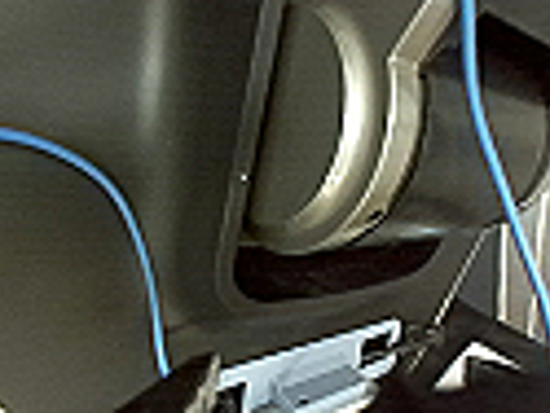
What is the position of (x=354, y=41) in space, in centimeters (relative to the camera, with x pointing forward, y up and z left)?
(14.5, 5.9, -2.8)

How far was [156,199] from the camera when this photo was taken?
189 millimetres

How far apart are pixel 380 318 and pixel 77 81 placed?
0.936 ft

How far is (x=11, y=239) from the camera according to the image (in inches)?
6.11

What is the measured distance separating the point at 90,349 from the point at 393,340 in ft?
0.852

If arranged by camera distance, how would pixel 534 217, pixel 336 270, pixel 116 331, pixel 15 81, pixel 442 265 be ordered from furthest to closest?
1. pixel 534 217
2. pixel 442 265
3. pixel 336 270
4. pixel 116 331
5. pixel 15 81

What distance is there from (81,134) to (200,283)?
0.301ft

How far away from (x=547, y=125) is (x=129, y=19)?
8.54 inches

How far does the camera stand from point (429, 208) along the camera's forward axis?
0.178 metres

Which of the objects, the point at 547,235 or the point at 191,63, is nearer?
the point at 191,63

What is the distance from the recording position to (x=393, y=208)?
16.4cm

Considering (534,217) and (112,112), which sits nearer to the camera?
(112,112)

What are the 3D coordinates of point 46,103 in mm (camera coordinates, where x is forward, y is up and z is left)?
(155, 41, 91)

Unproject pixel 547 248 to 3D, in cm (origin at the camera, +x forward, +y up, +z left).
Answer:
(116.0, -12.2, -79.1)

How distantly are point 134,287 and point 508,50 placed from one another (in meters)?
0.218

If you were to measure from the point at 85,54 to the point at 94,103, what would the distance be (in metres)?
0.019

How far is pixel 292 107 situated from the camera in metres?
0.167

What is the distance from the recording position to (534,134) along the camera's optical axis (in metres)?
0.209

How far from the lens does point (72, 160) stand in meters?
0.157

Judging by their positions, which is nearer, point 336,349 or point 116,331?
point 116,331

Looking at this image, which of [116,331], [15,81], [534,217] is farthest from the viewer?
[534,217]

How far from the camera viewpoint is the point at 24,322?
6.54 inches

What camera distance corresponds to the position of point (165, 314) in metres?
0.206
